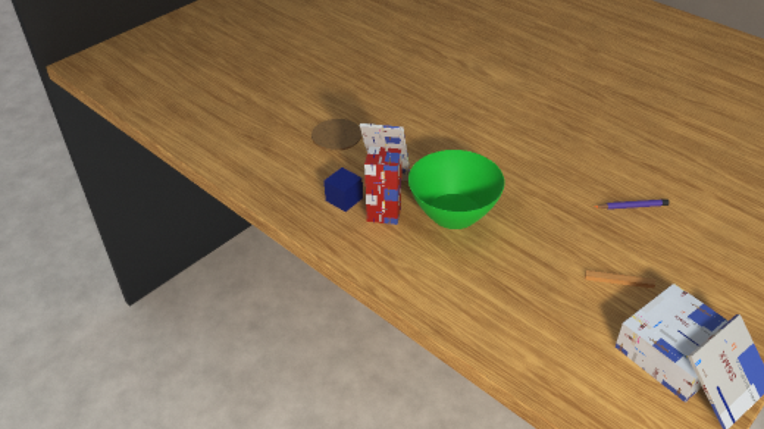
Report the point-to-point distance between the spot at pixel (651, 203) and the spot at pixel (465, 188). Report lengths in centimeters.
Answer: 28.3
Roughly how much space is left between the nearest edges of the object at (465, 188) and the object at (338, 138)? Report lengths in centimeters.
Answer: 17.1
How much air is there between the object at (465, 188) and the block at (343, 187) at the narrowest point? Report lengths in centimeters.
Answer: 7.7
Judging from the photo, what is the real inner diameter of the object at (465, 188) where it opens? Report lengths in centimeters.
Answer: 13.8
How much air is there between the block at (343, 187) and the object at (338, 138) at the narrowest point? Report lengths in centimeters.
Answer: 9.4
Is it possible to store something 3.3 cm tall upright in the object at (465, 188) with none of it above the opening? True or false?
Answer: true
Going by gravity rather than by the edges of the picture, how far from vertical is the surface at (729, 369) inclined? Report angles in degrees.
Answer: 45
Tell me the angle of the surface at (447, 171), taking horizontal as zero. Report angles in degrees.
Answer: 62
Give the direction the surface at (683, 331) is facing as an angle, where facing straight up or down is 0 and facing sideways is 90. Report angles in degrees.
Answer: 0
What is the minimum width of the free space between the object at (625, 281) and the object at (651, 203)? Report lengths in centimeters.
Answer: 13.7
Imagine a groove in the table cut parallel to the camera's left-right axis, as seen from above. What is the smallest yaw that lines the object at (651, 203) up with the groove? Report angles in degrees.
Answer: 4
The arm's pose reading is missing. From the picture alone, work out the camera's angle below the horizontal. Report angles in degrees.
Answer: 43
